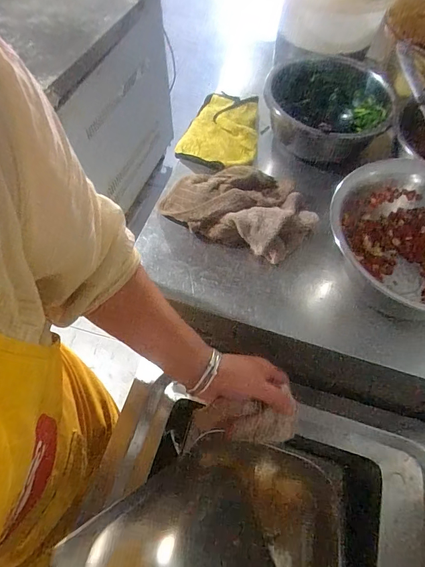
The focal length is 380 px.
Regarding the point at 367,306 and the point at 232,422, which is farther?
the point at 367,306

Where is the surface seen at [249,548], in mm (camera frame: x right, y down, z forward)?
(56, 404, 575)

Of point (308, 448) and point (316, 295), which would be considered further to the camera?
point (308, 448)

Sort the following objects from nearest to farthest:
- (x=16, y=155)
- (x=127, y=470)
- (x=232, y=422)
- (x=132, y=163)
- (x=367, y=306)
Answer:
(x=16, y=155) → (x=232, y=422) → (x=367, y=306) → (x=127, y=470) → (x=132, y=163)

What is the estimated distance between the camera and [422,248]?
1.771 feet

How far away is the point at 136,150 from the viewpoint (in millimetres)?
1696

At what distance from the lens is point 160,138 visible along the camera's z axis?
161.2 cm

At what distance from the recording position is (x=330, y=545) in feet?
1.859

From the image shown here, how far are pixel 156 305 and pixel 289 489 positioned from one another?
409 mm

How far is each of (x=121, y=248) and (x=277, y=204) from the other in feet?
0.821

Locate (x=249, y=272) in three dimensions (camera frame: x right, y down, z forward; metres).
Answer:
(0.051, -0.016, 0.524)

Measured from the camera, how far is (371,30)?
0.637 m

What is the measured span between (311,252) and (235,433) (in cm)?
26.4

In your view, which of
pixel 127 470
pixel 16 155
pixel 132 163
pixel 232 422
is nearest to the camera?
pixel 16 155

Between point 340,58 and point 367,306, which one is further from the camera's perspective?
point 340,58

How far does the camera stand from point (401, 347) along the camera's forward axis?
470 millimetres

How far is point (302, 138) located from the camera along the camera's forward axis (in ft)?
1.907

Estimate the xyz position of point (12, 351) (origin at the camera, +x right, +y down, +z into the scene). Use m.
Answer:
(-0.138, 0.047, 0.259)

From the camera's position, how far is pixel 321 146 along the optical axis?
588 millimetres

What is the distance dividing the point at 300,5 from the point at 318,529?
2.692 feet

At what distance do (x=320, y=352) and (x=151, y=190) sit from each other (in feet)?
5.142

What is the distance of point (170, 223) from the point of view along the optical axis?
1.846 ft

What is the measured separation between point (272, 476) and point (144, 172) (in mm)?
1506
